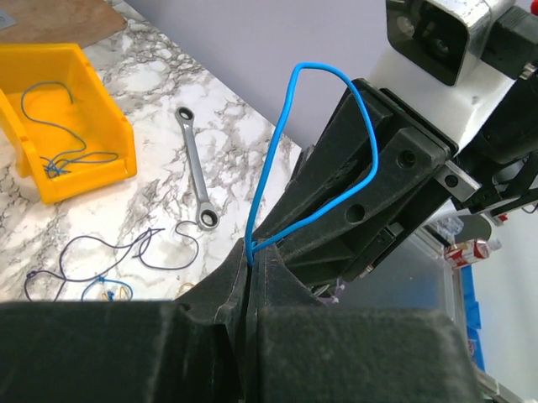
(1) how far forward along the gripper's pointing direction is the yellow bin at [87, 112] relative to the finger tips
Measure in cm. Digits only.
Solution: 31.4
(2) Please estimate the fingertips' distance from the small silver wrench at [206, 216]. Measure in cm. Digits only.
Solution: 38.8
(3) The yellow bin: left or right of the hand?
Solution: left
